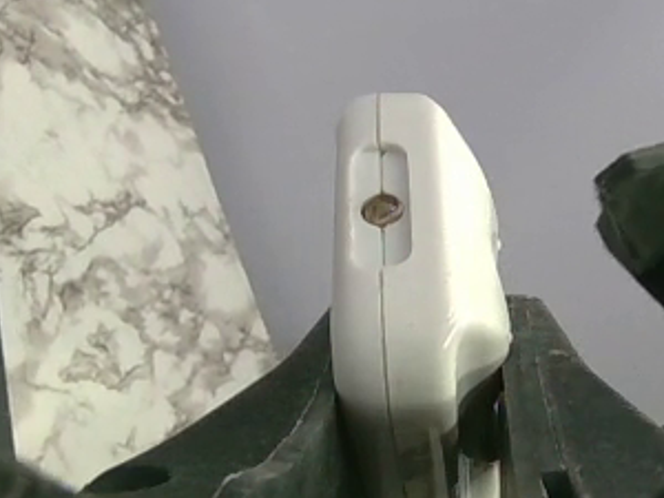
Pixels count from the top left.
How far from pixel (581, 308) is pixel (253, 302)?
A) 0.15 m
B) 0.31 m
B

Note to self: check how much farther pixel (581, 308) is from the camera than pixel (277, 408).
A) 0.16 m
B) 0.34 m
C) 0.08 m
D) 0.70 m
D

Which of pixel (253, 302) or pixel (156, 401) is the shorter distance from the camera?
A) pixel (156, 401)
B) pixel (253, 302)
A

Please tell me the depth of pixel (578, 200) as seen from the camera.
A) 0.46 m
B) 0.79 m
B

hey which is further back, pixel (368, 38) or pixel (634, 434)
A) pixel (634, 434)
B) pixel (368, 38)
B

